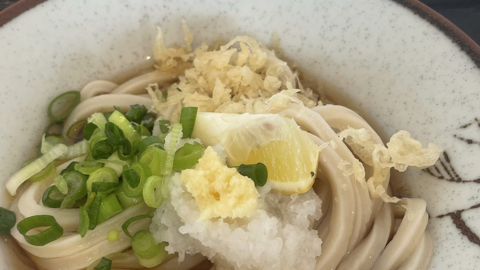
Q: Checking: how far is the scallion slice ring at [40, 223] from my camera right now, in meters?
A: Depth: 0.219 meters.
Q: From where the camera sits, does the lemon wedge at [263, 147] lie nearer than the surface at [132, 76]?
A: Yes.
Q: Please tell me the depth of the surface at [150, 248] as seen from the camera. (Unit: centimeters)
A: Somewhere near 21.8 centimeters.
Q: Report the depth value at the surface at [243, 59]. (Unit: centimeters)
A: About 25.7 centimeters.
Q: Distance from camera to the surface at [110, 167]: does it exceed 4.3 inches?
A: Yes.
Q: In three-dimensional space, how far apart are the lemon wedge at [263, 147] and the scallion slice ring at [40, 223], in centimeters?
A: Roughly 8.2 centimeters in a straight line.
